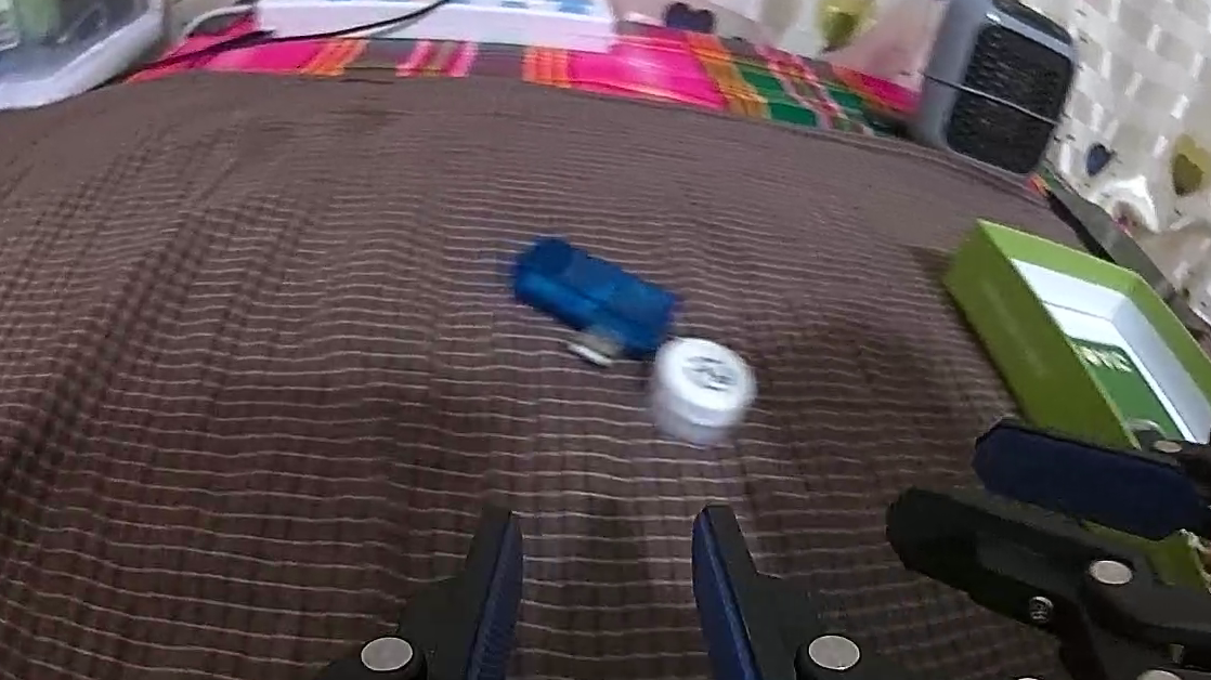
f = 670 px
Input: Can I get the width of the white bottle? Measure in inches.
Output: about 1.1 inches
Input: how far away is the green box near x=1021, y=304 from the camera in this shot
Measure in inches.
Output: about 8.9 inches
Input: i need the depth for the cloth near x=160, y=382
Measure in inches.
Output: about 6.5 inches
